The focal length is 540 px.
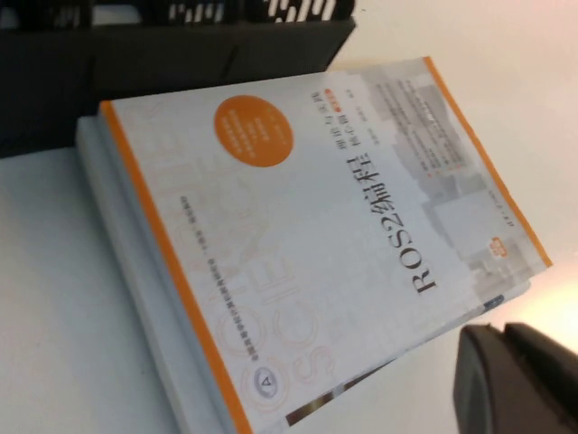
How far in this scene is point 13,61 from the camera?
10.24 inches

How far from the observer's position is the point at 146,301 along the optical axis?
10.54 inches

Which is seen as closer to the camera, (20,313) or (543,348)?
(543,348)

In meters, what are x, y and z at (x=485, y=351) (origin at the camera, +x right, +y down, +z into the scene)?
(0.035, 0.022, 0.097)

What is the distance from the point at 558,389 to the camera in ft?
0.286

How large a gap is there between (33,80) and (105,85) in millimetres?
36

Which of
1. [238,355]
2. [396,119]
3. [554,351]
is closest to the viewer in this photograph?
[554,351]

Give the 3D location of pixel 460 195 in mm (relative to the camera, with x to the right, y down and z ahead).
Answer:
(121, -20, 378)

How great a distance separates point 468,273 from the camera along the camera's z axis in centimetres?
34.6

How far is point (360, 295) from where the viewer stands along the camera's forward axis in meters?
0.305

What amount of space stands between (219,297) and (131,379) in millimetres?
68

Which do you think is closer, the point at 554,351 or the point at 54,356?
the point at 554,351

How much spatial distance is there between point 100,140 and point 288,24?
5.06 inches

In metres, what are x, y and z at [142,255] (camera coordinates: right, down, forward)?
(-0.073, 0.016, 0.279)

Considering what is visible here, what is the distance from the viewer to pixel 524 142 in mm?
526

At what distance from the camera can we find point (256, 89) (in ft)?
1.136

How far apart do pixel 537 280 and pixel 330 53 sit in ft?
0.797

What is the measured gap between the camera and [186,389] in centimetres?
25.6

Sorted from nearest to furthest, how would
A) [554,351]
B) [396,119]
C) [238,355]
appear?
[554,351]
[238,355]
[396,119]

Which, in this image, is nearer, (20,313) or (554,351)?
(554,351)

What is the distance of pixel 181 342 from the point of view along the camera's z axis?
26.5cm

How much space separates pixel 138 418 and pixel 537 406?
0.777 ft

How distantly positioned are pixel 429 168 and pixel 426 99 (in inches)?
2.56
